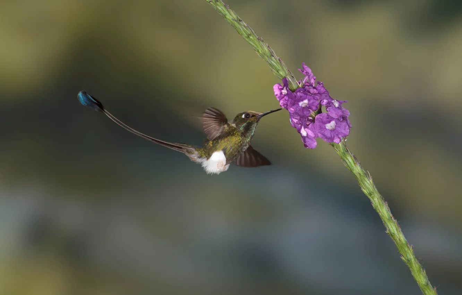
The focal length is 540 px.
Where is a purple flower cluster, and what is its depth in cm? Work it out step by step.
Position in the image: (314, 106)
Edges: (283, 79), (340, 138)
Apparent size = √((340 − 283)² + (138 − 79)²) = 82 px
True size ≈ 4.1 cm
Distance = focal length × true size ÷ apparent size = 540 × 4.1 ÷ 82 = 27.0 cm
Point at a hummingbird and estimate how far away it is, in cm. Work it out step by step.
Position in the image: (215, 141)
Edges: (78, 100), (270, 162)
Apparent size = √((270 − 78)² + (162 − 100)²) = 202 px
True size ≈ 12.4 cm
Distance = focal length × true size ÷ apparent size = 540 × 12.4 ÷ 202 = 33.1 cm
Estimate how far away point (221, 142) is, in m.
0.33
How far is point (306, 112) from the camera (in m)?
0.26
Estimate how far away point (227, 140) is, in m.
0.33
